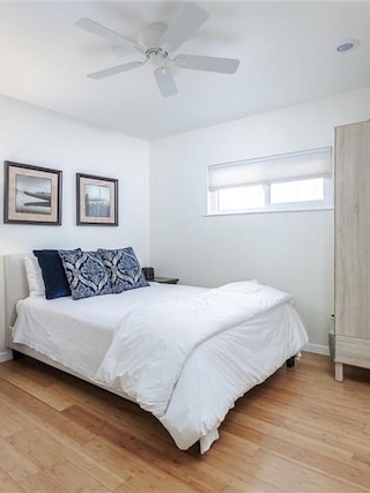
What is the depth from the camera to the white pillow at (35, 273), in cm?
305.9
